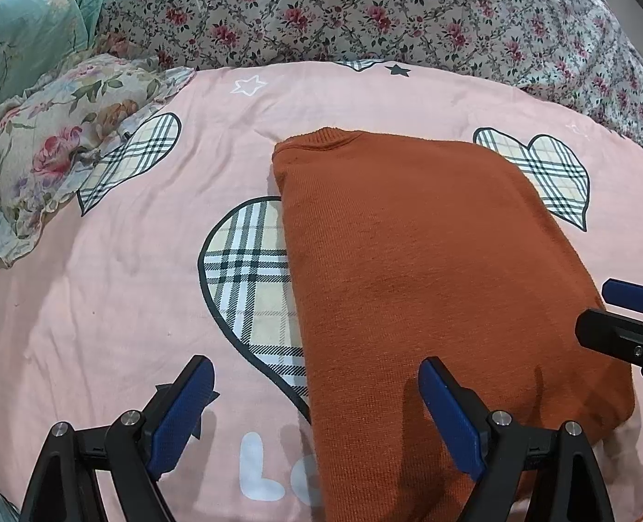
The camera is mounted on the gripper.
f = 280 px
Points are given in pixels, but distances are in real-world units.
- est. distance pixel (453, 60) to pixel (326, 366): 61.7 centimeters
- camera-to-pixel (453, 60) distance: 43.2 centimeters
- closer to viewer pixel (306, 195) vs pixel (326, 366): pixel (326, 366)
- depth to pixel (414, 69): 45.3 centimeters
